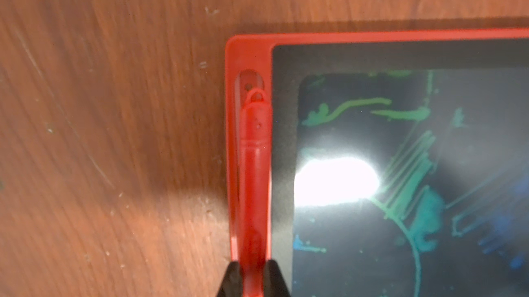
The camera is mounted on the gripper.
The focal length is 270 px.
Aligning with the red stylus seen at (x=255, y=178). Lateral correction? Vertical correction? left: 0.0 centimetres, up: 3.5 centimetres
What's the z-distance of the red stylus seen at (x=255, y=178) from the camera? 8.1 centimetres
